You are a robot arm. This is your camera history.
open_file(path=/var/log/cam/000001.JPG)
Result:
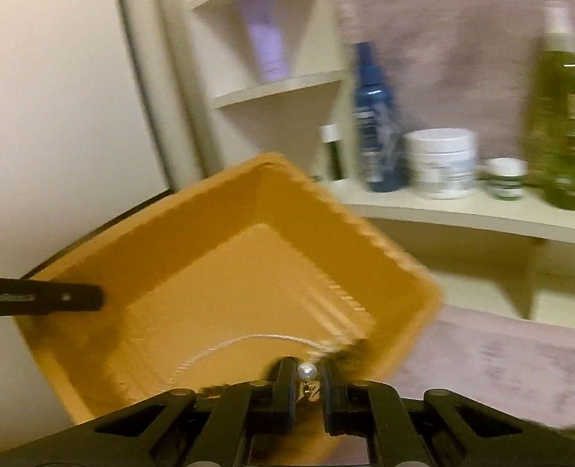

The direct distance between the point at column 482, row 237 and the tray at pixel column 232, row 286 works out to 28.8 cm.
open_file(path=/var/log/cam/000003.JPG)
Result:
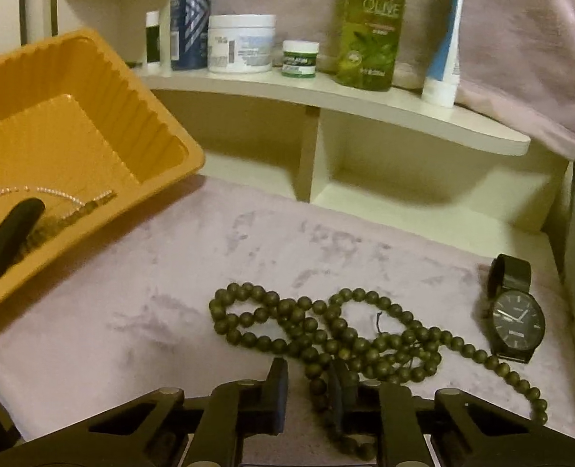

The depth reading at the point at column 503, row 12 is 22.5 cm.
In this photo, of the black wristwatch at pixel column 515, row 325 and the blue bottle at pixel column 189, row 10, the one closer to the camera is the black wristwatch.
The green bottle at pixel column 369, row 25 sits 25.7 cm from the camera.
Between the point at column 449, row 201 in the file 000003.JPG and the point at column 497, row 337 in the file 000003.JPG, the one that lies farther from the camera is the point at column 449, row 201 in the file 000003.JPG.
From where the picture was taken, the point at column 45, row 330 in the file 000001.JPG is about 20.3 cm away.
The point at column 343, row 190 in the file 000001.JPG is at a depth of 40.1 cm.
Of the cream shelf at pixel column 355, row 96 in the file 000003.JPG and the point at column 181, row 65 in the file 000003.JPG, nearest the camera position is the cream shelf at pixel column 355, row 96 in the file 000003.JPG.
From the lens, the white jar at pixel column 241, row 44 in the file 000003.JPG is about 30.2 cm away.
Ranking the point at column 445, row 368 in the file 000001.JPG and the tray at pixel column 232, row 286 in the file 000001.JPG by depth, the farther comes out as the tray at pixel column 232, row 286 in the file 000001.JPG.
